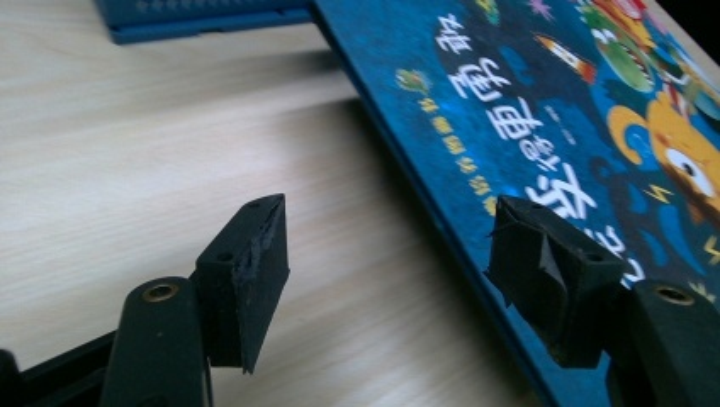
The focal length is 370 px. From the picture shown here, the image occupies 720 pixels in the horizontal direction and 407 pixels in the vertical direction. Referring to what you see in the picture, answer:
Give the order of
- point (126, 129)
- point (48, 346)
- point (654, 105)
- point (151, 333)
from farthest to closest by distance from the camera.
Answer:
point (654, 105) → point (126, 129) → point (48, 346) → point (151, 333)

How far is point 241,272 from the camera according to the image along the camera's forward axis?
6.9 cm

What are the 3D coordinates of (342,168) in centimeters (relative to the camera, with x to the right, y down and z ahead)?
(-0.8, -1.7, 17.7)

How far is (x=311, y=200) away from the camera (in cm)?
16.3

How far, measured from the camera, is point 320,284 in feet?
0.48

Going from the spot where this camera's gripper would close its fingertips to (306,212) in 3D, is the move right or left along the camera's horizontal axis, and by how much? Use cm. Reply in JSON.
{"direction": "left", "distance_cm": 3.2}

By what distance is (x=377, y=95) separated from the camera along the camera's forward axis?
137 mm

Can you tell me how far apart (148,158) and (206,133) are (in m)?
0.03

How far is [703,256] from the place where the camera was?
0.578ft

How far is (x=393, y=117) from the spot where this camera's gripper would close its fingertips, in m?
0.04

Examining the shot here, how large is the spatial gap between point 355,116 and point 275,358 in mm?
124

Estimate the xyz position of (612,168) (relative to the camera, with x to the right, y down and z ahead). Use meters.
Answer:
(0.122, -0.017, 0.177)

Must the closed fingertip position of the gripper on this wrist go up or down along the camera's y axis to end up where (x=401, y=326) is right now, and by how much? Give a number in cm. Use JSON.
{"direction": "down", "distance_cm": 4.3}

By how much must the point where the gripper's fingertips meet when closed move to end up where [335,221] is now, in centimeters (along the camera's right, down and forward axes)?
(-2.0, 0.0, 5.0)

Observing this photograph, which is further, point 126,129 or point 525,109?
point 525,109

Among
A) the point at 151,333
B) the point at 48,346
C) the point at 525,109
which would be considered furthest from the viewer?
the point at 525,109

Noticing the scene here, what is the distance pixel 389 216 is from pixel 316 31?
0.12m

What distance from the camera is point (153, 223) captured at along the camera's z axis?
13.6 centimetres

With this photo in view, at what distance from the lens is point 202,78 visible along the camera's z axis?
0.565ft

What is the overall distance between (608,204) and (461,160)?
0.259 ft

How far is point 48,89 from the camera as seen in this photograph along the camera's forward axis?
14.4 centimetres

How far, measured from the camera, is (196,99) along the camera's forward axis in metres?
0.17

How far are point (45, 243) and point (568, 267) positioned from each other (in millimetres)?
153

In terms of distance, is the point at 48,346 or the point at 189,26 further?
the point at 189,26

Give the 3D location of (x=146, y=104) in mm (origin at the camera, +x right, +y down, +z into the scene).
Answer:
(-91, -42, 156)

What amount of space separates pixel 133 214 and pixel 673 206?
9.68 inches

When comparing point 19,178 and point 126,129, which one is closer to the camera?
point 19,178
